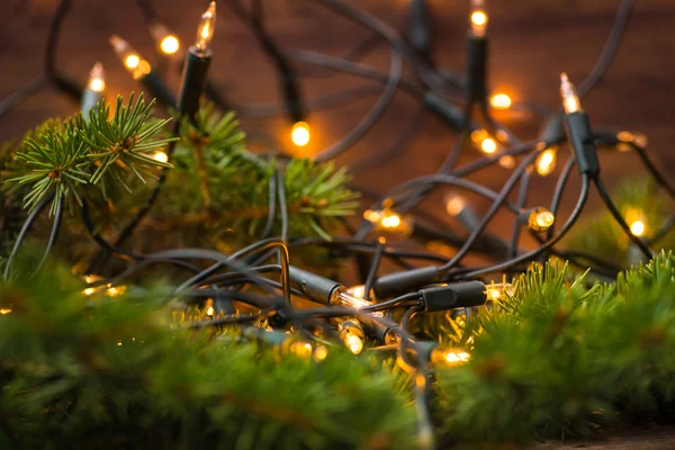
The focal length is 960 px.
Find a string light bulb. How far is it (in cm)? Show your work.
Location: (389, 219)
Edges: (365, 212), (412, 228)
Size in pixels = √((412 - 365)² + (228 - 212)²) = 50 px
True size ≈ 2.0 cm
Distance from the camera = focal length · true size / size in pixels = 960 · 2.0 / 50 = 38.4 cm
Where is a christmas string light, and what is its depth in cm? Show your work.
Location: (141, 70)
Edges: (110, 36), (173, 105)
Size in pixels = √((173 - 110)² + (105 - 36)²) = 93 px
True size ≈ 3.8 cm
Distance from the camera = focal length · true size / size in pixels = 960 · 3.8 / 93 = 39.2 cm
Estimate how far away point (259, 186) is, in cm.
35.9
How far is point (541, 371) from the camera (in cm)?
25.1
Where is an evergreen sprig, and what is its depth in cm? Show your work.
Location: (88, 153)
Edges: (7, 180), (164, 122)
Size in pixels = √((164 - 7)² + (180 - 122)²) = 167 px
True size ≈ 5.2 cm
Distance from the camera = focal length · true size / size in pixels = 960 · 5.2 / 167 = 29.9 cm
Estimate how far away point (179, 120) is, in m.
0.334
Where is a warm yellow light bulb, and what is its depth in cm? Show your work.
Location: (129, 57)
Edges: (110, 36), (145, 74)
Size in pixels = √((145 - 110)² + (74 - 36)²) = 52 px
True size ≈ 2.1 cm
Distance from the camera = focal length · true size / size in pixels = 960 · 2.1 / 52 = 38.8 cm
